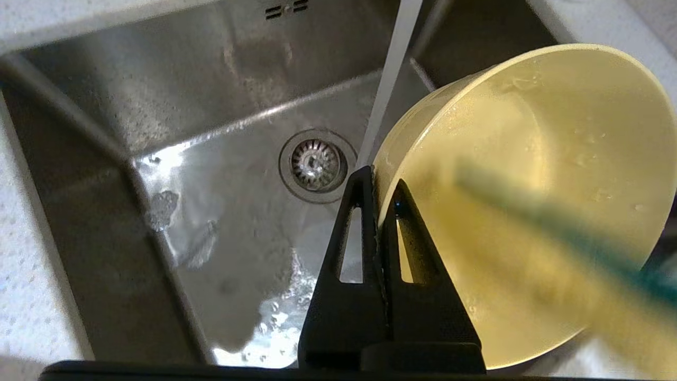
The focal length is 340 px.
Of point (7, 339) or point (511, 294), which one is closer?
point (511, 294)

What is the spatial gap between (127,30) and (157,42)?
0.026 meters

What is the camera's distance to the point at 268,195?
1.534ft

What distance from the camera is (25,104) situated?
278mm

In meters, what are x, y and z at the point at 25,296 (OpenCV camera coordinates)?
(-0.203, 0.064, 0.219)

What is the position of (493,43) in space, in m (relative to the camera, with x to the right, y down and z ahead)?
(0.199, -0.198, 0.440)

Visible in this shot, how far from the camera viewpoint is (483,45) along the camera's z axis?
0.453 m

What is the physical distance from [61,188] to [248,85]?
23.1cm

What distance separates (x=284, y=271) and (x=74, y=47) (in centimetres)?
31.1

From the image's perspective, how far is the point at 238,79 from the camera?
0.409 meters

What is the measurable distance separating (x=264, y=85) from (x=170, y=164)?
0.164 metres

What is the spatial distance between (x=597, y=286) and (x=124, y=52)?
0.390 m

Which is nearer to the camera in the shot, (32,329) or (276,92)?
(32,329)

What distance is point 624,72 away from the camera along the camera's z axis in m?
0.117

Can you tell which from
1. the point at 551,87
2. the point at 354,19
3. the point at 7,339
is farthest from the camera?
the point at 354,19

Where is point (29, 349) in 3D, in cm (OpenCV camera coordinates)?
(-19.2, 9.4, 21.1)

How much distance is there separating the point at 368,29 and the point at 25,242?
0.407 metres

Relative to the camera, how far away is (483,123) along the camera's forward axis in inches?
6.53

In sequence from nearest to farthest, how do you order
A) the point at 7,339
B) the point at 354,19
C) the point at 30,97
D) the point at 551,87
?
the point at 551,87 → the point at 7,339 → the point at 30,97 → the point at 354,19

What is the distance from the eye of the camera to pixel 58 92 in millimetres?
304

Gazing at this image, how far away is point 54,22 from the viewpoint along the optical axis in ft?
0.929

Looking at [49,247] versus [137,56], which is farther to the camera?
[137,56]

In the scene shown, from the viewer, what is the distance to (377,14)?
1.377 feet
